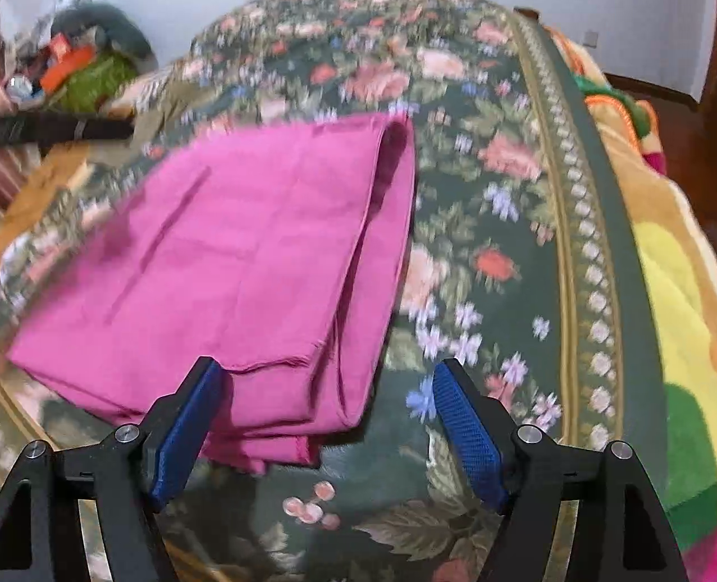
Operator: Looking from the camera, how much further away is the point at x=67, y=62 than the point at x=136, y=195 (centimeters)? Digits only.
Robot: 65.7
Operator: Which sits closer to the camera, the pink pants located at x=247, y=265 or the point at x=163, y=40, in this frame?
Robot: pink pants located at x=247, y=265
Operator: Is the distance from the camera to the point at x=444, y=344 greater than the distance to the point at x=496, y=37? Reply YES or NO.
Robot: NO
